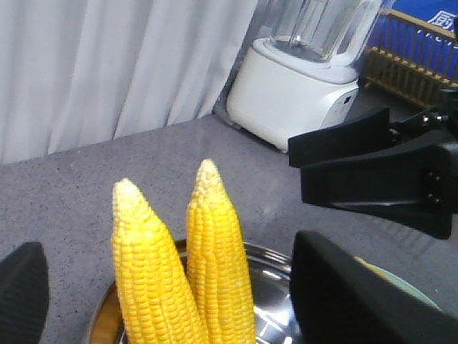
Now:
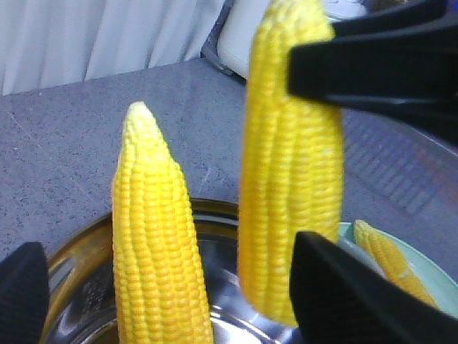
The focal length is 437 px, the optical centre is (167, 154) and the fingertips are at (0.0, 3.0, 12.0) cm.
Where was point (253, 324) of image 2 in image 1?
[261, 337]
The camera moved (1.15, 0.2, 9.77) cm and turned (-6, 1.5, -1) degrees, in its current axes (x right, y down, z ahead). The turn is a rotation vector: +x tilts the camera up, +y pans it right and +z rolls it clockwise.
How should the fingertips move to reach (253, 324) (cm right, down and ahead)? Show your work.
In image 1: (261, 337)
Lens distortion: small
Without the rotation = (261, 337) rotated by (6, -1.5, 1) degrees = (243, 286)
Parallax in y = 286 - 324 = -38 px
Pixels from centre = 286 - 154 = 132 px
Depth = (focal length * move down - pixels from centre * move ahead) / parallax = (437 * 0.2 - 132 * 9.77) / (-38) = (87.4 - 1289.64) / (-38) = -1202.24 / (-38) = 31.6 cm
Right of the camera: about 6.1 cm
Down from the camera: about 12.2 cm
From the fingertips = (right, down, depth) - fingertips = (6.1, 12.2, 31.6) - (0.0, 3.0, 12.0) = (6.1, 9.2, 19.6) cm
Would closing now pinch that exact spot? no
